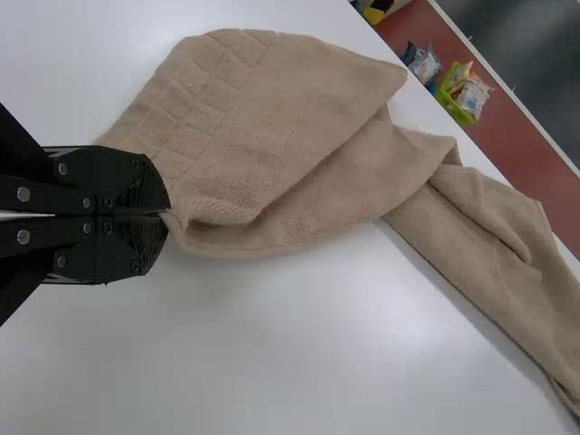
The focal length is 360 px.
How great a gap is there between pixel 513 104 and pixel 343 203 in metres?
2.886

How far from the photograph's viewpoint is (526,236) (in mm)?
457

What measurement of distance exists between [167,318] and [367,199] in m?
0.212

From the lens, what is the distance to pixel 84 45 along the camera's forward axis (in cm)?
29.1

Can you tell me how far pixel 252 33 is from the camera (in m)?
0.352

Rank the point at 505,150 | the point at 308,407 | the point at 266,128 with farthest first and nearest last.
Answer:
the point at 505,150, the point at 266,128, the point at 308,407

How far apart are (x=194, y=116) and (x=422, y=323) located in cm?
28.8

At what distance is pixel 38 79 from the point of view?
26.4 centimetres

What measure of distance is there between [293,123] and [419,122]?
0.722ft

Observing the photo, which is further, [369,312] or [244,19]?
[244,19]

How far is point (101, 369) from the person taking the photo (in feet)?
0.716

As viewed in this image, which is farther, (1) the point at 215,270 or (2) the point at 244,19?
(2) the point at 244,19

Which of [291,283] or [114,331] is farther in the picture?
[291,283]

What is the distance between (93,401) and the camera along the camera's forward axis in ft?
0.692

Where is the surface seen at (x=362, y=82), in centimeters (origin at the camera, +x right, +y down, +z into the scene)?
(7.9, -14.2, 38.3)

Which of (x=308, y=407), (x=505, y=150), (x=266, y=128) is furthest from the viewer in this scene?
(x=505, y=150)

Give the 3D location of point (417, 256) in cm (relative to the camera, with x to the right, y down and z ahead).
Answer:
(13.5, 4.5, 37.4)

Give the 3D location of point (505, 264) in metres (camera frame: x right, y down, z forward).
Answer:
(0.267, 0.062, 0.437)

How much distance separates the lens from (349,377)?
0.291m

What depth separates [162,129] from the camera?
28.8cm

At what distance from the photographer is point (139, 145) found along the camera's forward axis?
0.905 feet

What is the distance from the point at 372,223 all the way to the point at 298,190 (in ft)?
0.298

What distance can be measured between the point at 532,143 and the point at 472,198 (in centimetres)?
262.8
